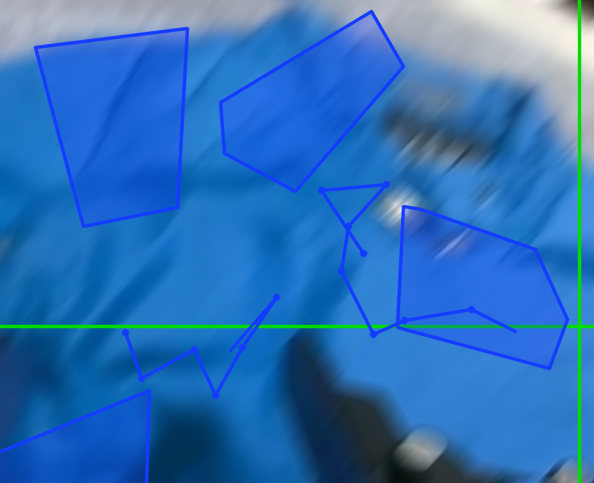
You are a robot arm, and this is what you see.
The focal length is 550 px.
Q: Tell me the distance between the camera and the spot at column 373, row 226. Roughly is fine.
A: About 20 centimetres.
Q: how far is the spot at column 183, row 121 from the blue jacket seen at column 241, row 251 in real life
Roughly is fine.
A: They're about 5 centimetres apart.
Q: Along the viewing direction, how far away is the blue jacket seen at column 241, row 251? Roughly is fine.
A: It's about 17 centimetres away.
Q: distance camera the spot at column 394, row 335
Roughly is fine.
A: About 18 centimetres from the camera.
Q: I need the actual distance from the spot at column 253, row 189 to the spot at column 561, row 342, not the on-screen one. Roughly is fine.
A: 14 centimetres
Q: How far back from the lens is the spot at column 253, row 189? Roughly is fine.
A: Roughly 19 centimetres from the viewpoint.
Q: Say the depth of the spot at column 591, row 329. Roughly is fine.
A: Estimated at 21 centimetres.
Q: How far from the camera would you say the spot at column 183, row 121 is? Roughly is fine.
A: It's roughly 19 centimetres from the lens.
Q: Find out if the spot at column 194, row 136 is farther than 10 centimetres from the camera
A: yep
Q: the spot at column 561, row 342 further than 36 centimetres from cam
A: nope
